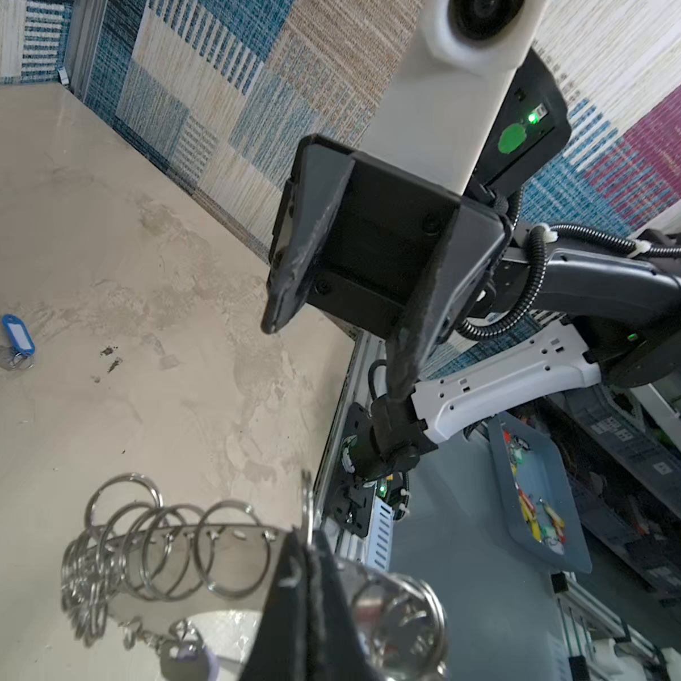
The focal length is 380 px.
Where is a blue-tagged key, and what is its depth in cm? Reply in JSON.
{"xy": [13, 324], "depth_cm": 40.0}
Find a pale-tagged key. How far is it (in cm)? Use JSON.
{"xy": [9, 360], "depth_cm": 38.9}
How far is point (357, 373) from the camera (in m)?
0.72
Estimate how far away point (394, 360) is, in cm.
12.9
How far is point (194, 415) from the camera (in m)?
0.48
